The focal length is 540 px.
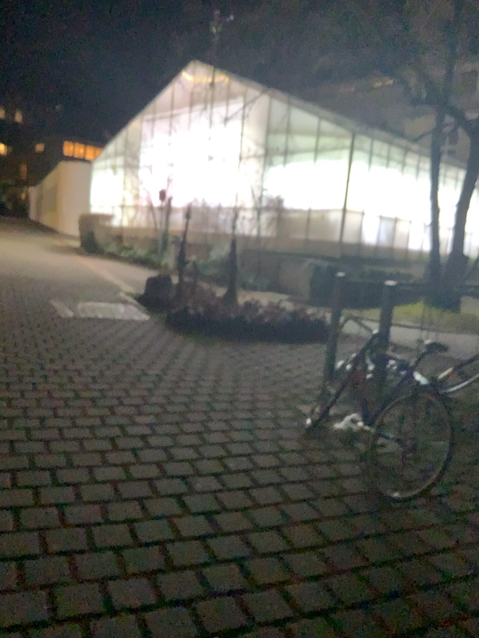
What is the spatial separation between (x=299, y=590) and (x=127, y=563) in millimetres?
724

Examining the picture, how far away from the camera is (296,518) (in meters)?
2.78

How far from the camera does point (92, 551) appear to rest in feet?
7.53

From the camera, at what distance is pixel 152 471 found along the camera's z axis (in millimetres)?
3078

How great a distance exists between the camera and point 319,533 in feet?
8.74

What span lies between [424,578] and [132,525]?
4.41ft

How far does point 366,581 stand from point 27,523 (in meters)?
1.53

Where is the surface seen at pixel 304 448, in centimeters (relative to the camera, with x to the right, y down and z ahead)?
(45, 93, 367)

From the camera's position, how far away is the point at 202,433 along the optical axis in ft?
12.3

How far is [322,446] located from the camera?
3.75 meters

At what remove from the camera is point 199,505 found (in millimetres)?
2770

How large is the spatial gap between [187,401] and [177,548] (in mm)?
2020

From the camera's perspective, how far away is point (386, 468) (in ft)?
11.5

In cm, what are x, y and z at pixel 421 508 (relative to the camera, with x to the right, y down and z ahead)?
(104, 111, 305)

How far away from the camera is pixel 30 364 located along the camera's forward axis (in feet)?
15.7

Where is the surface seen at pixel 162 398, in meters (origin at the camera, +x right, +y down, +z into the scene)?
(-0.62, 0.70, 4.36)
